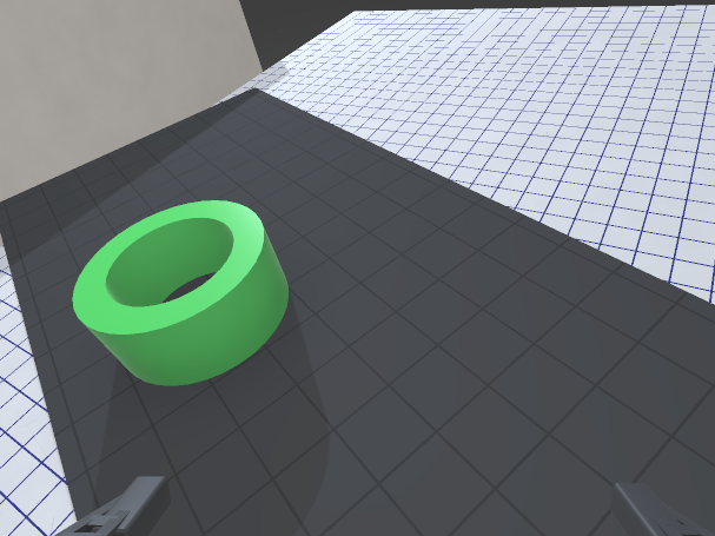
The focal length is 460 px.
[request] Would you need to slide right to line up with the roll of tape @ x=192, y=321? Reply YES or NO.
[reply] NO
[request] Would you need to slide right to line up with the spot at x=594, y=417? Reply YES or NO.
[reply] YES
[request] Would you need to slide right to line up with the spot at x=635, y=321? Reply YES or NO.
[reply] YES
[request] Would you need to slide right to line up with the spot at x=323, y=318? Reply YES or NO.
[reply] NO
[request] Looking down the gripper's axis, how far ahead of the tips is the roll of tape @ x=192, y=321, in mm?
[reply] 129 mm
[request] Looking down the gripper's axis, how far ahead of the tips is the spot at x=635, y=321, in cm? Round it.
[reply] 14 cm
